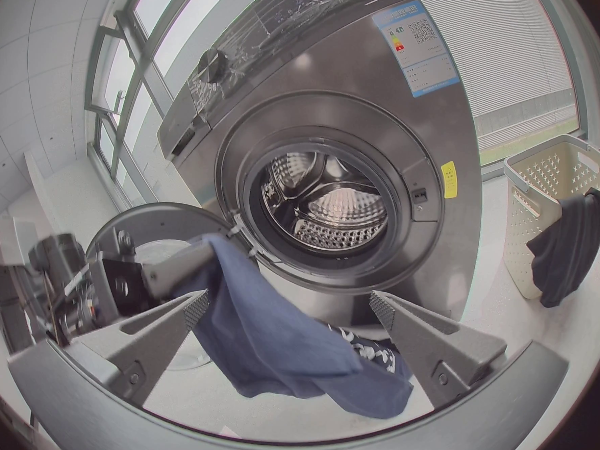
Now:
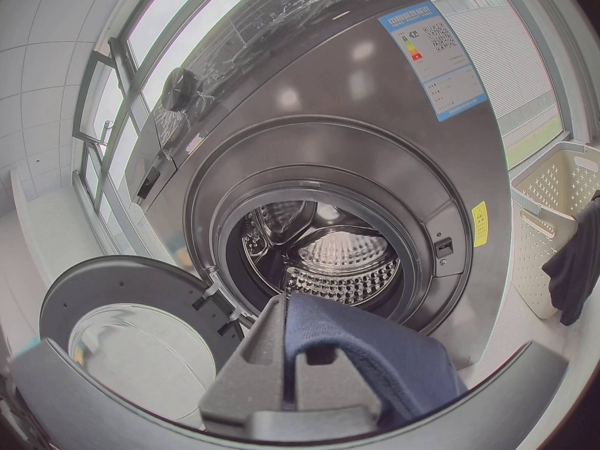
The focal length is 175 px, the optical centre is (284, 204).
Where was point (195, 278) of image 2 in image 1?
[222, 219]
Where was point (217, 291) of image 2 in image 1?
[240, 231]
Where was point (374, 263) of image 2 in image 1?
[375, 219]
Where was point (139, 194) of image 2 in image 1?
[173, 151]
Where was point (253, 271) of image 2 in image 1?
[270, 217]
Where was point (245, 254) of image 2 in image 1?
[264, 202]
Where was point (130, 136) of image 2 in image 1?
[144, 103]
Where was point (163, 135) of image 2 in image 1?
[199, 102]
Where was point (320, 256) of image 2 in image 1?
[328, 211]
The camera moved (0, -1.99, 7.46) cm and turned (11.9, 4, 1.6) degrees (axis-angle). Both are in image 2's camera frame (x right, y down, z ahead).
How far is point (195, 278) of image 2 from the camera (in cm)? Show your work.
In image 1: (222, 219)
Lens distortion: too large to triangulate
Estimated depth ≈ 30.9 cm
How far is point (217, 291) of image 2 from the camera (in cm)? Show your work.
In image 1: (240, 231)
Lens distortion: too large to triangulate
Estimated depth ≈ 33.1 cm
